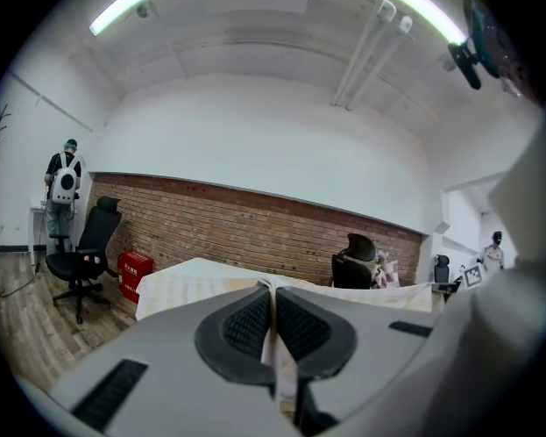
Q1. Guess how far the spot at pixel (169, 227) is from the lens. Use a full sentence.
A1. From the lens, the spot at pixel (169, 227) is about 4.0 feet away.

Q2. Which is at a greater distance from the camera, the spot at pixel (320, 111) or the spot at pixel (284, 292)? Use a full sentence.
A2. In this photo, of the spot at pixel (320, 111) and the spot at pixel (284, 292), the more distant one is the spot at pixel (320, 111).

Q3. Which one's further back, the spot at pixel (320, 246) or the spot at pixel (369, 259)? Use a full sentence.
A3. In this photo, of the spot at pixel (320, 246) and the spot at pixel (369, 259), the more distant one is the spot at pixel (320, 246).

Q4. So how far away from us is the spot at pixel (189, 158) in this picture? Use a full sentence.
A4. Measured from the camera, the spot at pixel (189, 158) is 3.7 feet away.

Q5. How far from the camera would you say the spot at pixel (248, 261) is? Use a full sentence.
A5. The distance between the lens and the spot at pixel (248, 261) is 4.1 feet.

Q6. How far is the spot at pixel (248, 261) away from the spot at pixel (169, 227)? Use a full sentence.
A6. Measured point to point, the spot at pixel (248, 261) and the spot at pixel (169, 227) are 3.1 feet apart.

